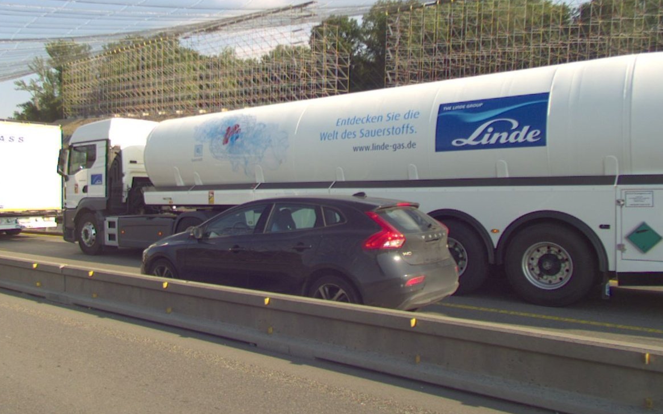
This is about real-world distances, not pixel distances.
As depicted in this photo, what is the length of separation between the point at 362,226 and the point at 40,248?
13.4 m

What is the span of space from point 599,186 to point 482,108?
1.81m

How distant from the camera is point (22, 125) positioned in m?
17.9

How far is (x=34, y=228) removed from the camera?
1835cm

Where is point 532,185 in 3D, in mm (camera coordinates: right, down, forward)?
(2554, -281, 7712)

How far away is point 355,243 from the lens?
5565mm

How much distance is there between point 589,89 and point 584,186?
1211 mm

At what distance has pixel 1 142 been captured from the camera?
56.5ft

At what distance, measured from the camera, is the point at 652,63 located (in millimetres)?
7379

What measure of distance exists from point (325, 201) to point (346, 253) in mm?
732

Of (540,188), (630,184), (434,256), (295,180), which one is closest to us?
(434,256)

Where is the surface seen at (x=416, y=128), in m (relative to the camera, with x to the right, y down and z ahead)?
(1.26, -1.15, 8.73)

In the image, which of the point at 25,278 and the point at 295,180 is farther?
the point at 295,180

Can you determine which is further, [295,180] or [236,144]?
[236,144]

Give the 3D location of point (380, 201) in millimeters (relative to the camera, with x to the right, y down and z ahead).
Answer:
(457, -57, 5523)

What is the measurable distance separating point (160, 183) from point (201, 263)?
6.04 metres

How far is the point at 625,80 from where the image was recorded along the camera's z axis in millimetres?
7425

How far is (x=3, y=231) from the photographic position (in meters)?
17.3

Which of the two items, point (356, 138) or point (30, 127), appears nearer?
point (356, 138)

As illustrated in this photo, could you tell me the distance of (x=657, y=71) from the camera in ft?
24.0

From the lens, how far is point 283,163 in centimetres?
1002

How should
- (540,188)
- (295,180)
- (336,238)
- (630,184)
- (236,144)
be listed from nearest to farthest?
(336,238)
(630,184)
(540,188)
(295,180)
(236,144)

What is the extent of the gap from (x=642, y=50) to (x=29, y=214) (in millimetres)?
17537
